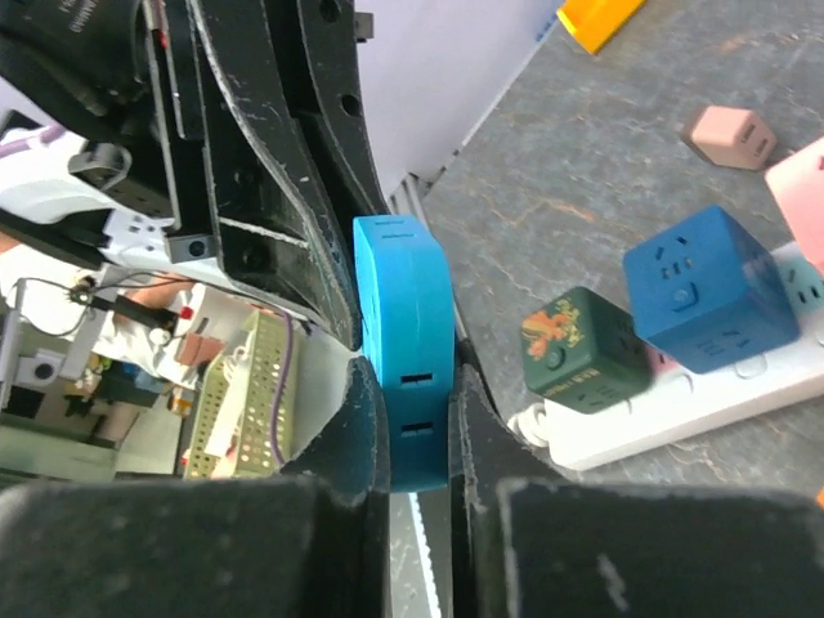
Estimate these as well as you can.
If a sideways scanning beam hits the green cube at column 583, row 350 after the blue cube adapter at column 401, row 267, is it travelling toward the left or right?
1) right
2) left

1

Sweeping across the picture rightward, which of the dark blue cube at column 712, row 312 or the blue cube adapter gets touched first?
1) the dark blue cube
2) the blue cube adapter

2

If the green cube at column 583, row 350 were picked up and set down right beside the blue cube adapter, would it have moved mostly away from the camera or toward the camera?
1) away from the camera
2) toward the camera

2

Suppose the arm on whichever side of the frame is closer handles the dark blue cube at column 712, row 312. Is that the left-side arm?
1) yes
2) no

2

Rotate the picture 90 degrees clockwise: which edge, bottom or top, is the green cube at column 583, row 350 now closer to?
1) bottom
2) top

1

